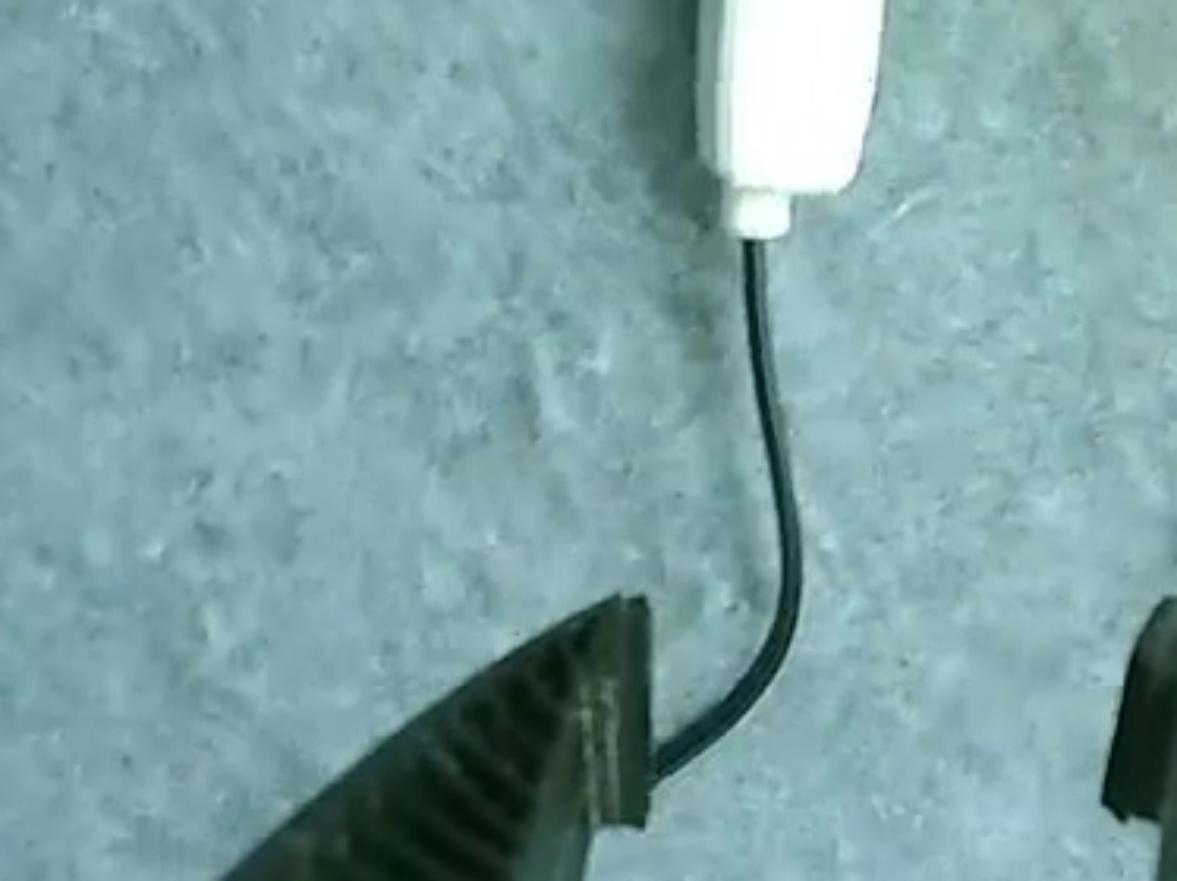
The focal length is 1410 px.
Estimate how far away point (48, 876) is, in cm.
23.4
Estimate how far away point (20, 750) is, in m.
0.23
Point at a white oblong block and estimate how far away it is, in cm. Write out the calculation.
Location: (797, 1)
Edge pixels: (700, 16), (882, 32)
Apparent size = √((882 - 700)² + (32 - 16)²) = 183 px
Physical size ≈ 2.6 cm
Depth = focal length × physical size / apparent size = 1410 × 2.6 / 183 = 20.0 cm
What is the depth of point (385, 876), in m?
0.09
